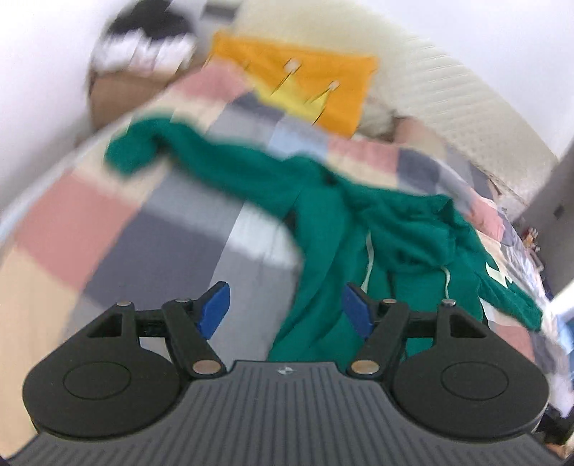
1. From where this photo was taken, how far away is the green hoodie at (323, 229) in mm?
492 mm
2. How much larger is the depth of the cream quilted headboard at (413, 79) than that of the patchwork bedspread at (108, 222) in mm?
581 mm
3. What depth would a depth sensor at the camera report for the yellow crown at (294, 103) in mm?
872 mm
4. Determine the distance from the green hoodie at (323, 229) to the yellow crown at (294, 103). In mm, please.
575 mm
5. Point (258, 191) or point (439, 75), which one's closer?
point (258, 191)
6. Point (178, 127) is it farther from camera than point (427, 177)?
no
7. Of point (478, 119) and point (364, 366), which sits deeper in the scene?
point (478, 119)
